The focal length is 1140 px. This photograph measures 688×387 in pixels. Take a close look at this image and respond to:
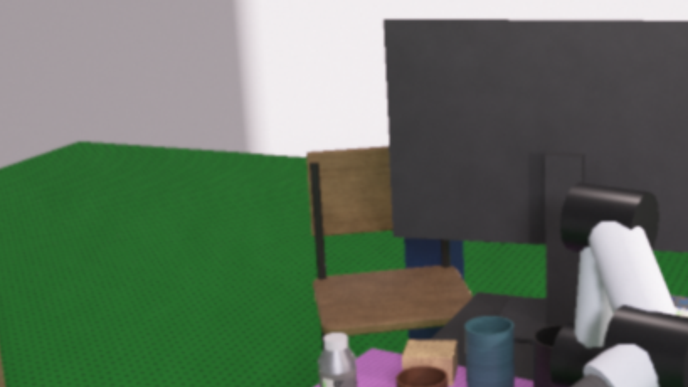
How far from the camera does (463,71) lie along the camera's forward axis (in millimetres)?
1700

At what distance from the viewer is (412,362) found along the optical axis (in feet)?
5.151

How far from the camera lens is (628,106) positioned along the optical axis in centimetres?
162.8

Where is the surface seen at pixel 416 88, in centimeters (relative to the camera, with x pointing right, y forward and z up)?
(11.1, 173.2, 16.0)

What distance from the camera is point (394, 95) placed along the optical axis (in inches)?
68.80

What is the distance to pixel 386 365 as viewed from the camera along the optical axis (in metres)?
1.651

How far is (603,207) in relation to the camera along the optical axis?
1192 millimetres

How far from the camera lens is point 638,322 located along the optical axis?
1064 millimetres

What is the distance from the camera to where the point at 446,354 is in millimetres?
1568

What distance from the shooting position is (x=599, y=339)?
1.214 m
